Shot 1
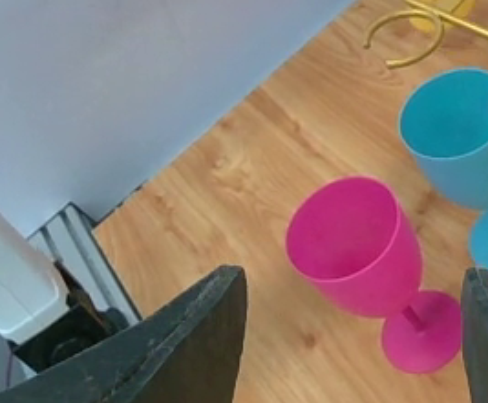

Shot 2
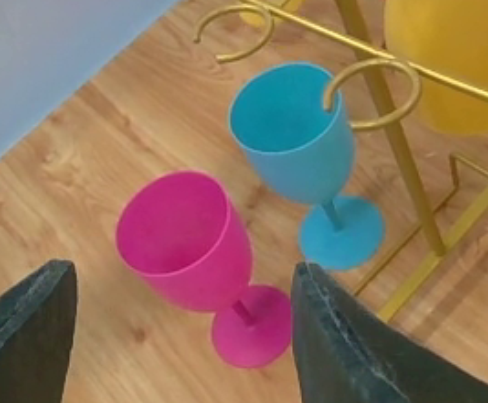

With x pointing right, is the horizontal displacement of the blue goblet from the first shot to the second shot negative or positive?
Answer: Negative.
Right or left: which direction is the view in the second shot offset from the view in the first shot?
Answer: Right.
